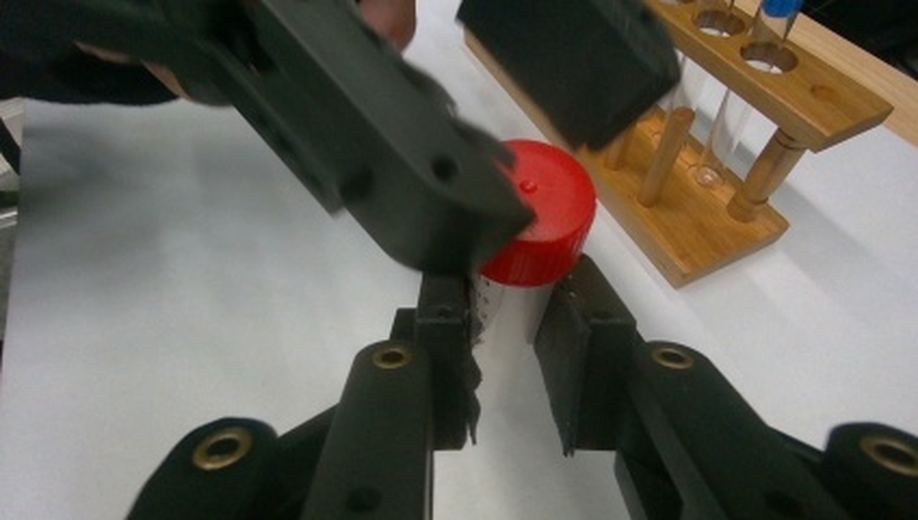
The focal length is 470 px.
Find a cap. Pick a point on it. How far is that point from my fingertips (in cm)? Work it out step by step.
Where the fingertips would meet: pixel (495, 286), depth ~ 11.2 cm
Cap: pixel (548, 178), depth ~ 8.7 cm
Ahead = object depth - fingertip depth = 8.7 - 11.2 = -2.5 cm
Right of the fingertips ~ 0.8 cm
Down from the fingertips ~ -2.1 cm
Straight-line distance = sqrt(ahead**2 + right**2 + down**2) = sqrt((-2.5)**2 + 0.8**2 + (-2.1)**2) = 3.4 cm
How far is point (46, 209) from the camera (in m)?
0.272
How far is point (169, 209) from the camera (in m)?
0.270
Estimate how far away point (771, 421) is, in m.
0.196
